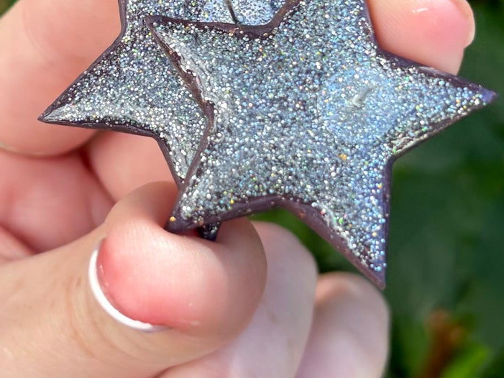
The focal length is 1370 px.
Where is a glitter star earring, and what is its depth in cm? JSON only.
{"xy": [308, 112], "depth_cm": 19.3}
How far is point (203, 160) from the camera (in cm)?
19.0
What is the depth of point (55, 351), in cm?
20.5
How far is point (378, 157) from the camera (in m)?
0.19
